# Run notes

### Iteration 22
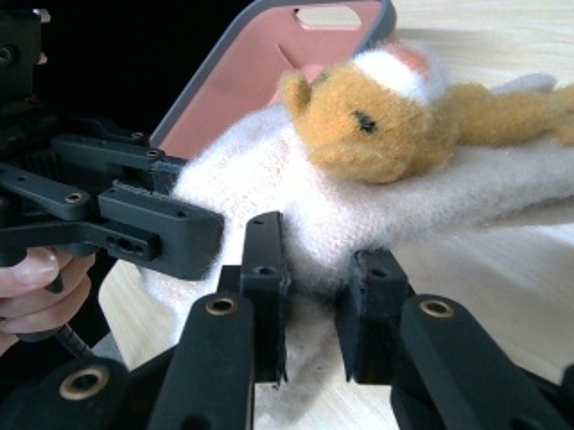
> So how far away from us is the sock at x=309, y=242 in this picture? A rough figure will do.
Around 4 in
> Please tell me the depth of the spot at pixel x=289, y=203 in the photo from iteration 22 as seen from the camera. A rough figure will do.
Around 4 in

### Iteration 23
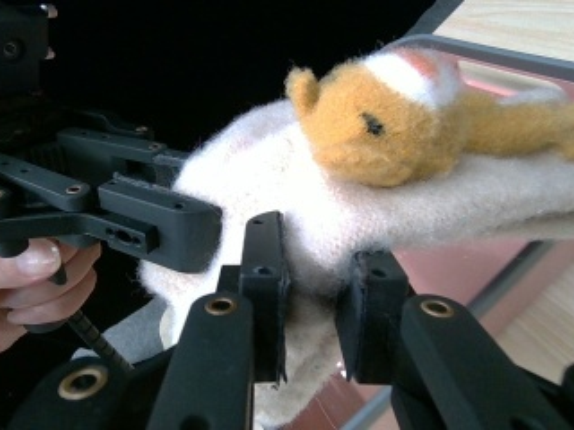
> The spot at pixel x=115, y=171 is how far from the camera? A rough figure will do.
Around 7 in
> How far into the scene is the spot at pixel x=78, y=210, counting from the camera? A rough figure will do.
Around 5 in
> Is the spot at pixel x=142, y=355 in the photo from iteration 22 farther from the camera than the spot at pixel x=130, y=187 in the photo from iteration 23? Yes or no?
Yes
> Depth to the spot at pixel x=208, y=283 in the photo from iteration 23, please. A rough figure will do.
Around 5 in

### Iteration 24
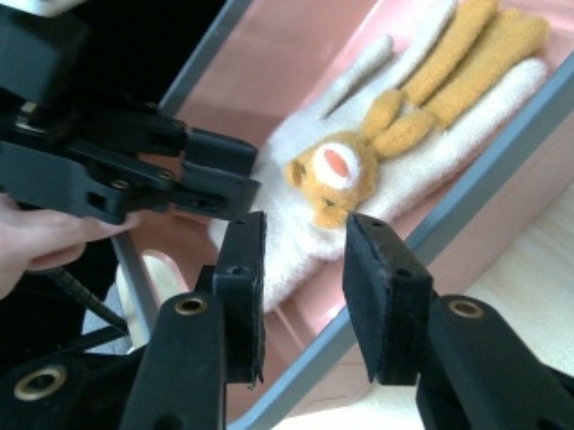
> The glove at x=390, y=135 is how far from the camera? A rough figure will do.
Around 7 in
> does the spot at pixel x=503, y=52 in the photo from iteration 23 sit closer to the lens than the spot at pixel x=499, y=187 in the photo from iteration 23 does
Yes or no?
No
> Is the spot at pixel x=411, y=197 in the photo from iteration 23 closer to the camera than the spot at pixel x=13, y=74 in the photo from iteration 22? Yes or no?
Yes
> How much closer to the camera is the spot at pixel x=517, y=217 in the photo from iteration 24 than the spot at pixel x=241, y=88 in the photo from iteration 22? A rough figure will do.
10 in
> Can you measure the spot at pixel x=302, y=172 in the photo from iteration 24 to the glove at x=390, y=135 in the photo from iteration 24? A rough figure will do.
Around 2 in
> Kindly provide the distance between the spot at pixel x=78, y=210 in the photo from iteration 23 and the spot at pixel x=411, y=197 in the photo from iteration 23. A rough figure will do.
Around 4 in
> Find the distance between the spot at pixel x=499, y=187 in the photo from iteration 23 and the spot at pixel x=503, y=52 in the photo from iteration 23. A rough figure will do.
Around 9 in
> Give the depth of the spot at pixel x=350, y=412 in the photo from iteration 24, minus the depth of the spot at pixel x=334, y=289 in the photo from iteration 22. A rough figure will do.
4 in
